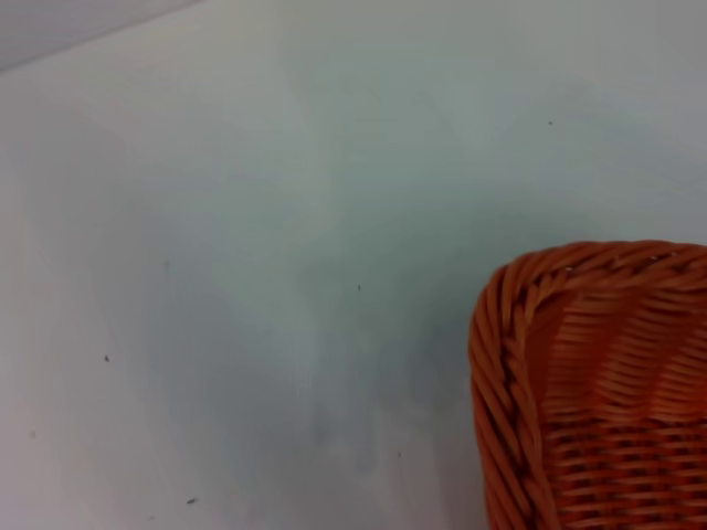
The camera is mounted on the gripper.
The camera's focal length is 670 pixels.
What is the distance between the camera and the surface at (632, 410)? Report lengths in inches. 12.5 inches
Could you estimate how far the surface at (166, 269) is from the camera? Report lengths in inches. 12.8 inches
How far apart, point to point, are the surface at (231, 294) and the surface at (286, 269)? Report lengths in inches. 1.1 inches
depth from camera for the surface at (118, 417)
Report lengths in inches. 12.0 inches
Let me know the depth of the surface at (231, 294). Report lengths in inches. 12.7 inches
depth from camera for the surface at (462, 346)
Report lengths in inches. 12.9 inches
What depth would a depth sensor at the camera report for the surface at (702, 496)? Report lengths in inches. 12.1 inches
